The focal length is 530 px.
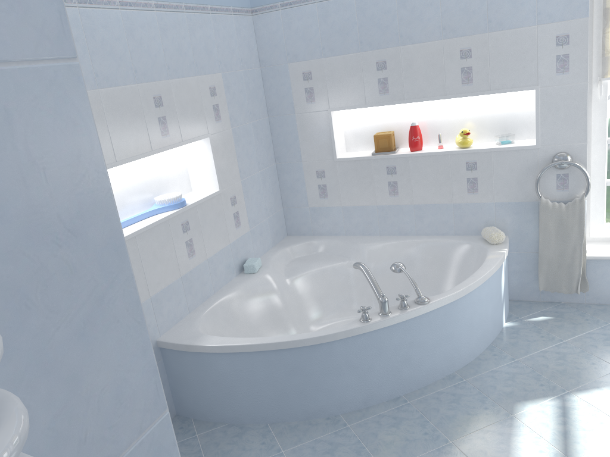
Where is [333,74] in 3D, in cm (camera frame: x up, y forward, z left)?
(100, 342, -18)

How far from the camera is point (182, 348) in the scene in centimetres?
256

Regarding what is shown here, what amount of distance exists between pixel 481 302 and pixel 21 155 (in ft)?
9.05

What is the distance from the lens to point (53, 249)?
0.40 m

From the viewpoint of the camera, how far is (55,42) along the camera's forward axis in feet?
1.33

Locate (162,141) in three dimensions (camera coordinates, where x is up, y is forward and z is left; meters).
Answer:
(0.44, 2.68, 0.72)

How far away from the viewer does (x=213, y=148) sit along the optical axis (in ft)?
10.1

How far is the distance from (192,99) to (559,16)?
6.67ft

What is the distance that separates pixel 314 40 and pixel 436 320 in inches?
75.8

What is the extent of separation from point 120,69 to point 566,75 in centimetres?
234

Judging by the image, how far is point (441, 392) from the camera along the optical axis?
104 inches

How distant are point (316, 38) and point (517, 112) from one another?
134 centimetres

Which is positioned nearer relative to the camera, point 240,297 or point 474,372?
point 474,372

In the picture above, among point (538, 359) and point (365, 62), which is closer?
point (538, 359)

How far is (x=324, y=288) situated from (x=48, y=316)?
3115 mm

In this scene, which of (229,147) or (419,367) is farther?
(229,147)

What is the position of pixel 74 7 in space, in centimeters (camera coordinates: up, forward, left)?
(92, 219, 95)

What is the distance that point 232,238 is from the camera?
3265 mm

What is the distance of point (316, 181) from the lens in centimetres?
372

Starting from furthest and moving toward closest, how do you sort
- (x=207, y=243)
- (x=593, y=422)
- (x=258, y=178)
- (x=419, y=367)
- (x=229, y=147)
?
(x=258, y=178) > (x=229, y=147) > (x=207, y=243) > (x=419, y=367) > (x=593, y=422)

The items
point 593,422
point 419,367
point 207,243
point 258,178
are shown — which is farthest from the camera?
point 258,178

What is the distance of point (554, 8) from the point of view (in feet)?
9.27

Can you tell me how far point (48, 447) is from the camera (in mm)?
396
